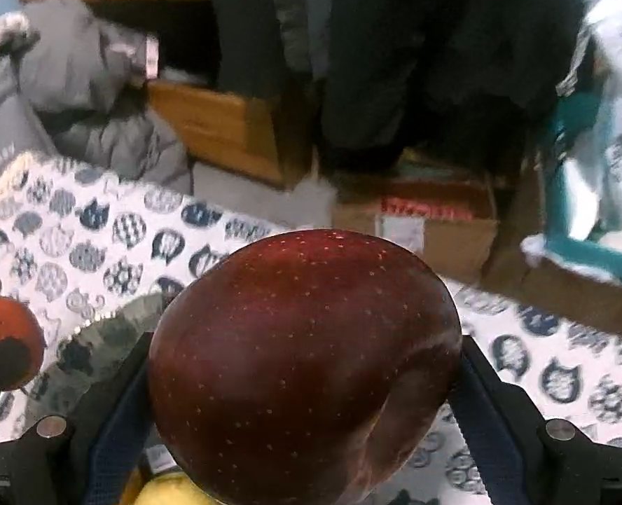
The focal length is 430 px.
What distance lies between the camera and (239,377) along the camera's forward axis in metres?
0.078

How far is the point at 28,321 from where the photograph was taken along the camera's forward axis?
157 mm

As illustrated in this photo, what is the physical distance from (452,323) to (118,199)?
39.5 cm

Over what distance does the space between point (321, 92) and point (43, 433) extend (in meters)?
0.569

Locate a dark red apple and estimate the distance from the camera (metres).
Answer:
(304, 379), 0.077 metres

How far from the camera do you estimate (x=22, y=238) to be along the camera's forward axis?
1.305 ft

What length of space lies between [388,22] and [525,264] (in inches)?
12.27

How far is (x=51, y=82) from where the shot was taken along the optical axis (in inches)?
23.80

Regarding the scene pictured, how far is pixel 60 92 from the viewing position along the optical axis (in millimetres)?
621

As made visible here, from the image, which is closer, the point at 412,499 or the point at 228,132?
the point at 412,499

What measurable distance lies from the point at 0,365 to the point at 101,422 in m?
0.095

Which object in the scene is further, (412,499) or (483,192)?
(483,192)

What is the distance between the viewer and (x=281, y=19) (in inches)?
18.90

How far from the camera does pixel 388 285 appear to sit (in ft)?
0.295

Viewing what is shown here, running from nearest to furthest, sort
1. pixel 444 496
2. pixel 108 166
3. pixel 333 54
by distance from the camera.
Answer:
pixel 444 496
pixel 333 54
pixel 108 166

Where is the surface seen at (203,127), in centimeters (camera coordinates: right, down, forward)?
(-22.2, -25.6, 84.7)

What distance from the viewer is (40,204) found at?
1.396 feet

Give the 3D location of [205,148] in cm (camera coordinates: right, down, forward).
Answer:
(-22.7, -22.2, 89.4)
